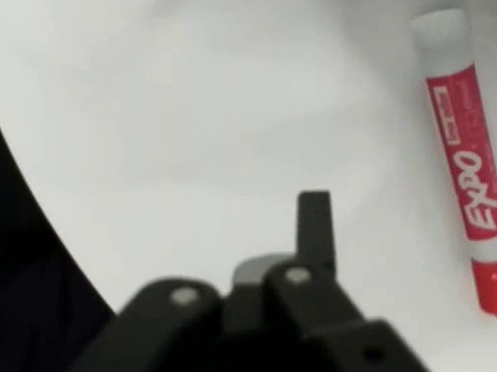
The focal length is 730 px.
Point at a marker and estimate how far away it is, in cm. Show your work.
Location: (467, 164)
Endpoints: (447, 168), (494, 158)
Size in pixels = √((494 - 447)² + (168 - 158)²) = 48 px
Real size ≈ 1.8 cm
Depth = focal length · real size / size in pixels = 730 · 1.8 / 48 = 27.4 cm
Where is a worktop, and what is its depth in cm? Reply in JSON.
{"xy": [139, 94], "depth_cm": 34.2}
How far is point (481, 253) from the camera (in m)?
0.303
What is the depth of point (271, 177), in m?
0.335
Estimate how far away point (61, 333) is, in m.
0.671
